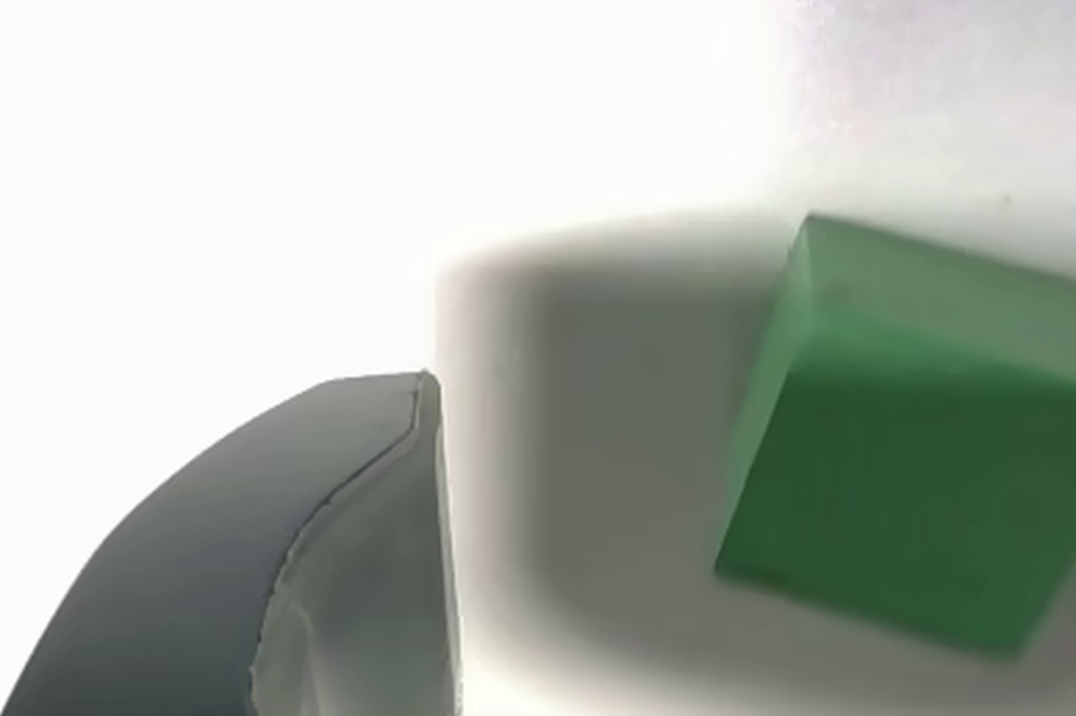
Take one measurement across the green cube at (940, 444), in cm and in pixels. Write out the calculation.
Real span ~ 5.3 cm
Endpoints: (887, 622), (995, 261)
Span in pixels = sqrt((995 - 887)**2 + (622 - 261)**2) = 377 px
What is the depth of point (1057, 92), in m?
0.141
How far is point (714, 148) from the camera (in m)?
0.156
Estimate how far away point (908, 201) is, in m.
0.152
